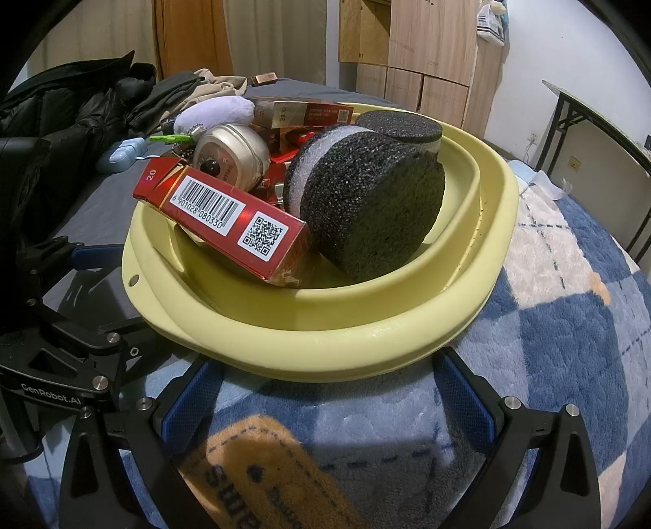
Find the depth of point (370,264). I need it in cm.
10.7 cm

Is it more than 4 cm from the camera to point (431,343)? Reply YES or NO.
YES

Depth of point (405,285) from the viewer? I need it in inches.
3.7 in

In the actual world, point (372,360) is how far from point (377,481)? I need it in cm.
5.9 cm

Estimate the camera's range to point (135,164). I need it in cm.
26.2 cm

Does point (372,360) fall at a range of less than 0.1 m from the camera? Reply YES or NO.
YES

